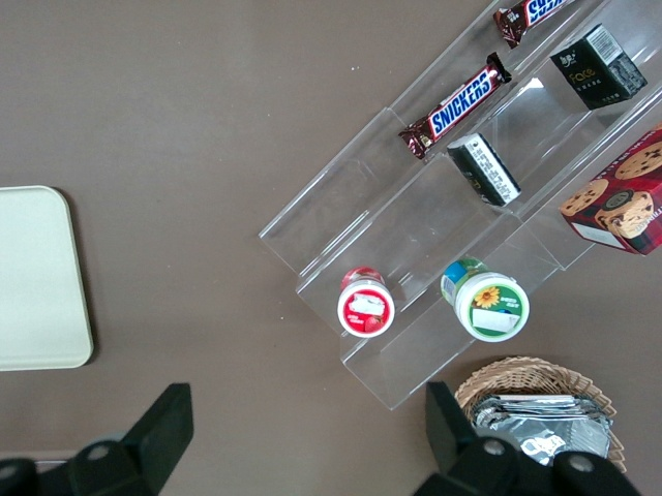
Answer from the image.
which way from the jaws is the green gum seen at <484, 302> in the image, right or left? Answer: right
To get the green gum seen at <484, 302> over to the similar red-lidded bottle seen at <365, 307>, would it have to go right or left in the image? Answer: left
